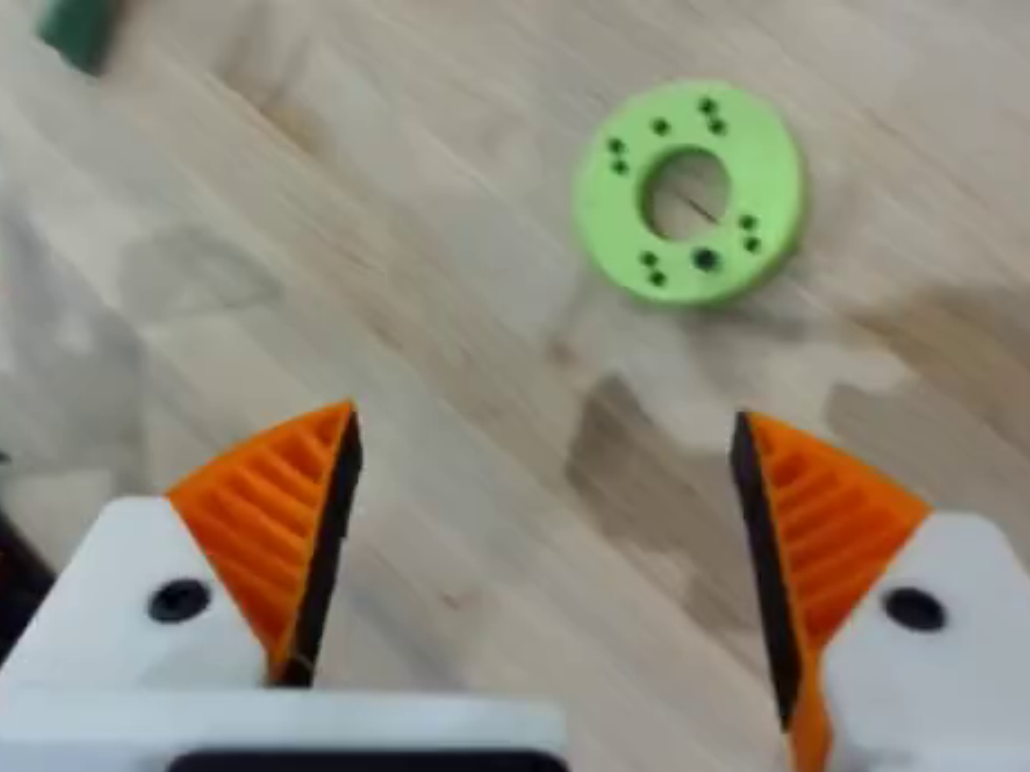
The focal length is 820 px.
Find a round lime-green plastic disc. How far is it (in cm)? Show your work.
Position in the image: (697, 115)
Endpoints: (576, 192), (802, 192)
Span in pixels = 802 − 576 = 226 px
Real span ≈ 8.8 cm
Depth = focal length × real span / span in pixels = 820 × 8.8 / 226 = 31.9 cm
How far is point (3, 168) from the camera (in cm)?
47.4
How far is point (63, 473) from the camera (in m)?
0.466
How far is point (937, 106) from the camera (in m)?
0.311
